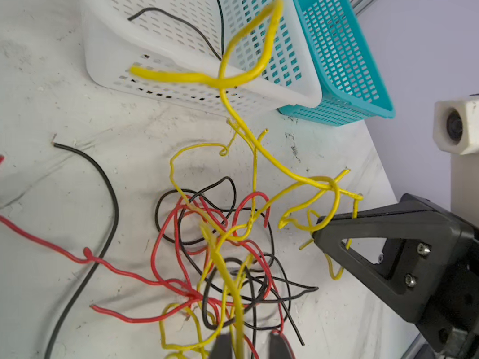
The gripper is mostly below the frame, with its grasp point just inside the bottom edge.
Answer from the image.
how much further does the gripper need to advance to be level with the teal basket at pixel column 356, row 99 380 millimeters
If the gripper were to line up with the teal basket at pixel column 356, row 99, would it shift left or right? right
